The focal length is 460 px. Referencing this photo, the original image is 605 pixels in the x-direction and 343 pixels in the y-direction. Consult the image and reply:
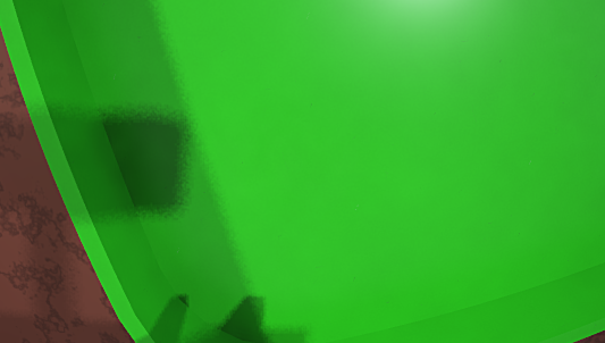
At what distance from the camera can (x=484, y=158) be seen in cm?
17.1

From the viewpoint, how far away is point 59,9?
14.5 cm

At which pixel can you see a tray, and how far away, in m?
(381,131), 0.167 m

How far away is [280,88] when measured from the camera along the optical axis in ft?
0.53

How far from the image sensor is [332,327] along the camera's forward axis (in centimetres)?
19.4

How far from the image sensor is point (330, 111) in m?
0.16

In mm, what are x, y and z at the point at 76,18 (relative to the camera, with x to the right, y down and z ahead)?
(-82, -58, 151)

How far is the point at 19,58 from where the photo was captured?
0.397 feet

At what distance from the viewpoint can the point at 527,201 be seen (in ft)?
0.58

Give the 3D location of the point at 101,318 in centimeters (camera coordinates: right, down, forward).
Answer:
(-9.4, 6.9, 19.5)

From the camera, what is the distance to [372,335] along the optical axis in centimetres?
19.3
